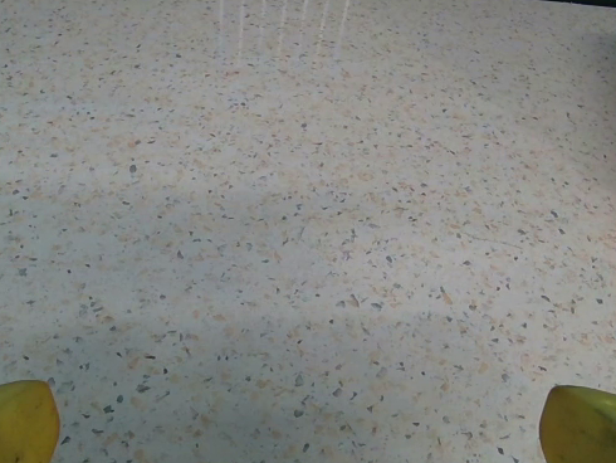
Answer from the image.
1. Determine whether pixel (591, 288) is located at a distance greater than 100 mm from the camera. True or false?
True.
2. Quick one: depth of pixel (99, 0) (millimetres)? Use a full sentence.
Pixel (99, 0) is at a depth of 330 mm.
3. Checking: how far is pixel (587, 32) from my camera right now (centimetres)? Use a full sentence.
Looking through the camera, pixel (587, 32) is about 41.1 cm away.
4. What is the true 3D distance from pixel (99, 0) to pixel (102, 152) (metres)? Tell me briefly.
Straight-line distance, pixel (99, 0) to pixel (102, 152): 0.161 m.
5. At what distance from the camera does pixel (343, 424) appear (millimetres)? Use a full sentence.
From the lens, pixel (343, 424) is about 165 mm away.
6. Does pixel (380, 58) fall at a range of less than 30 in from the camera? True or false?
True.
